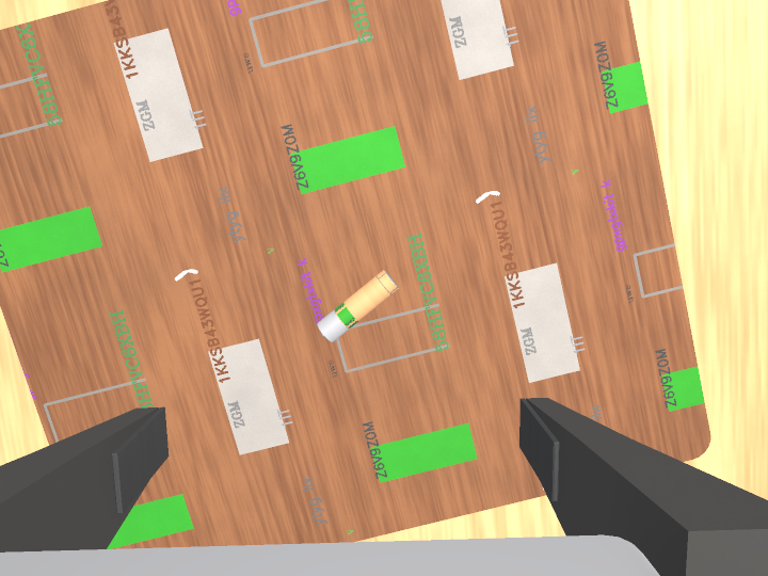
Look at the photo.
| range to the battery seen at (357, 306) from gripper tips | 158mm. |
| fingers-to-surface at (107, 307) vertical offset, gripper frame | Up 5mm. |
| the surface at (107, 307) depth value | 339mm. |
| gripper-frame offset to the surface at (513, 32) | Right 87mm, up 160mm, forward 172mm. |
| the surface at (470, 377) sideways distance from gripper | Right 67mm. |
